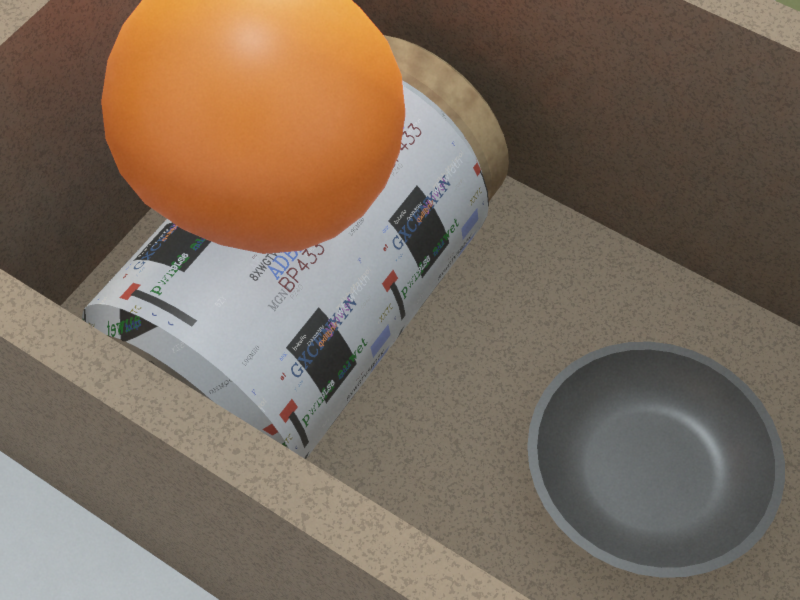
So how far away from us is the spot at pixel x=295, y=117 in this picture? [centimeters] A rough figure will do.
~29 centimeters
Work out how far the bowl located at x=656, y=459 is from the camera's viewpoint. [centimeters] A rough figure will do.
~40 centimeters
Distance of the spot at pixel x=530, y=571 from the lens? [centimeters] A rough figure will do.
~39 centimeters
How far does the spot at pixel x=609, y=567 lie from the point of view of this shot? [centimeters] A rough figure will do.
~39 centimeters
